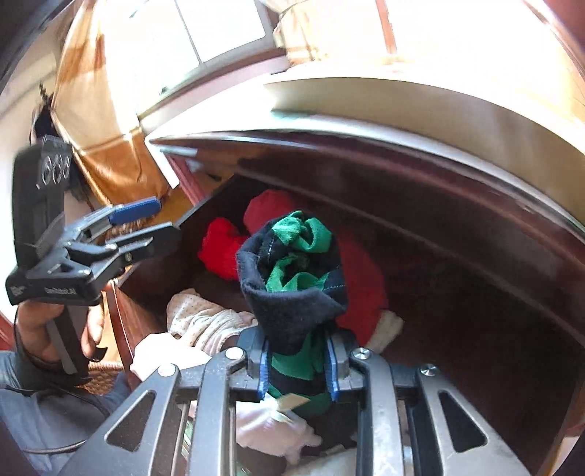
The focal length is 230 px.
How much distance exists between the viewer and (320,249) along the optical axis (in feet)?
0.310

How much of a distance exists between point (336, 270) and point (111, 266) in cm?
10.5

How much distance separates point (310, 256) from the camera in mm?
96

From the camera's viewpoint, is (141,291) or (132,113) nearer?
(141,291)

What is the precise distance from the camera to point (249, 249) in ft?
0.315

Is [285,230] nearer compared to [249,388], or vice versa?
[249,388]

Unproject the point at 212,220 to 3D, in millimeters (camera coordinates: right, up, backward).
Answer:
(-87, 34, -225)

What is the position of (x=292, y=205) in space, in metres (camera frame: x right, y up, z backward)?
(-0.002, 0.033, -0.154)

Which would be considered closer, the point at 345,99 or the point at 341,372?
the point at 341,372

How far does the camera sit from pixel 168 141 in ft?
0.784

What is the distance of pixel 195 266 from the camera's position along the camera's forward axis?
0.228 metres

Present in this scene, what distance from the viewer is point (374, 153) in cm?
8.2

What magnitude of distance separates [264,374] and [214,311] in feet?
0.399

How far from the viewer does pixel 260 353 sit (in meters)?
0.078

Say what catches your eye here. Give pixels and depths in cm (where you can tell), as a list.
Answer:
- dark wooden drawer (456, 292)
- dark navy waistband (293, 278): 9.1 cm

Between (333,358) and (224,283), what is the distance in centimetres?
17.0

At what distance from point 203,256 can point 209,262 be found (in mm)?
12

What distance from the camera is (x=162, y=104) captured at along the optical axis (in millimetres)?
1192
